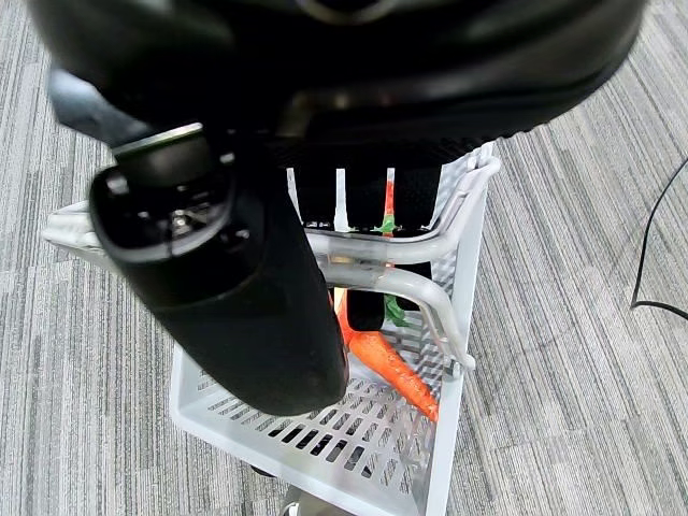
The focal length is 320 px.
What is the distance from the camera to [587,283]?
0.653 metres

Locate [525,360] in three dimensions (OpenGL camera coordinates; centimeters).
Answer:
(34.1, -17.3, -60.5)

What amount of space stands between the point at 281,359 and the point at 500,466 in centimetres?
64.3

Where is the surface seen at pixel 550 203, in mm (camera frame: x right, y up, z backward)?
(457, 142, -712)

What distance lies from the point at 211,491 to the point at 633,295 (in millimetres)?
883

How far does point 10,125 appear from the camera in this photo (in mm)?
826

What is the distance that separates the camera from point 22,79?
87.3cm

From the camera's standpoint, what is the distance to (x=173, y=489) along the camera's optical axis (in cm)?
56.6

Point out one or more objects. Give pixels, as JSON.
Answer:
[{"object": "basket", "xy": [355, 430]}, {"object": "orange carrot", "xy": [392, 371]}]

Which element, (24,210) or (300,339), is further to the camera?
(24,210)

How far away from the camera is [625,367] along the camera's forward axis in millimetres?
602

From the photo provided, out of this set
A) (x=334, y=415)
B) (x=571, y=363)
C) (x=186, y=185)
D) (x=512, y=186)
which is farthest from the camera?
(x=512, y=186)

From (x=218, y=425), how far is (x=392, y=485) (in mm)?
168

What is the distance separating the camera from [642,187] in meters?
0.724

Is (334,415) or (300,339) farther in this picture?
(334,415)

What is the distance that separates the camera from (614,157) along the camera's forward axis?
0.749 meters

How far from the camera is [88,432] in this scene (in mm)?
599

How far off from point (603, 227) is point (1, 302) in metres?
1.298
